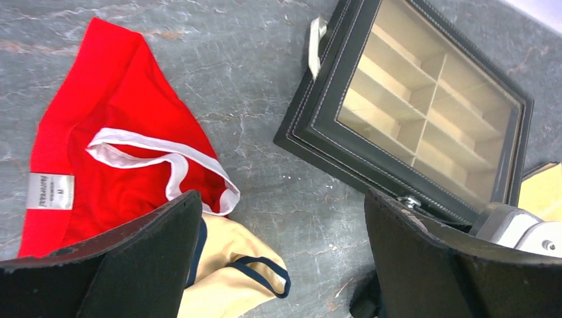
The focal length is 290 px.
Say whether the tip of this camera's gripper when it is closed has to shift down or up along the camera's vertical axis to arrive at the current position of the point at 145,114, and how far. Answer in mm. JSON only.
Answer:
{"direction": "up", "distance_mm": 62}

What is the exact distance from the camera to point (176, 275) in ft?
0.37

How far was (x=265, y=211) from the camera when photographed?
0.34 m

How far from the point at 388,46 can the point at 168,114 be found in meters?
0.28

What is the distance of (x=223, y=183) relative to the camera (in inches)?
12.18

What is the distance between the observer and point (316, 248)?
0.36 meters

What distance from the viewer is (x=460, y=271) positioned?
0.07 m

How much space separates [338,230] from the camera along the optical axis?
37.5 cm

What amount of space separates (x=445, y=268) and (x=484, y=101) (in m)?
0.45

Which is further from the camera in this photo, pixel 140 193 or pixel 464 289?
pixel 140 193

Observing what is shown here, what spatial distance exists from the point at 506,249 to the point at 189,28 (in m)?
0.34

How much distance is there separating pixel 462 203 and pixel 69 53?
0.45 metres

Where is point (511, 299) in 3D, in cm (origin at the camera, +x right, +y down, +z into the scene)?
(4.3, 2.7, 5.4)

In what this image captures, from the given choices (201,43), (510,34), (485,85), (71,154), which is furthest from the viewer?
(510,34)

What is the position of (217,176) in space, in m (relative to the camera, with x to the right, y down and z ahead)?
(-0.072, 0.018, 0.303)

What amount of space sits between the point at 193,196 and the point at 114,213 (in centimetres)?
17.1

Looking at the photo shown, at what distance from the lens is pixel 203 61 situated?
325 millimetres

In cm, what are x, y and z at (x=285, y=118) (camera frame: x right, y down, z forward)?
(0.1, -4.9, 34.2)

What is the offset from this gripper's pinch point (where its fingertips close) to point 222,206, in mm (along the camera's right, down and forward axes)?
(-60, 27, 133)

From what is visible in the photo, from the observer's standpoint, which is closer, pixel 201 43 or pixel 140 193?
pixel 140 193

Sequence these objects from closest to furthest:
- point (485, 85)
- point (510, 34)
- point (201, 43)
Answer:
point (201, 43) < point (485, 85) < point (510, 34)

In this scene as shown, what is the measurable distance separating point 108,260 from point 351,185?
1.099ft

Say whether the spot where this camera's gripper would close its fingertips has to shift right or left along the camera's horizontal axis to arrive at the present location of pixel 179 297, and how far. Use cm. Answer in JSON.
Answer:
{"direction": "left", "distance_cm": 4.2}

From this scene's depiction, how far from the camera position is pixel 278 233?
1.125 feet

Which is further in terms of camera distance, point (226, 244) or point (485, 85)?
point (485, 85)

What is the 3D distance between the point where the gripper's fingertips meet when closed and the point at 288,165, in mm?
206

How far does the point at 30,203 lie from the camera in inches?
9.92
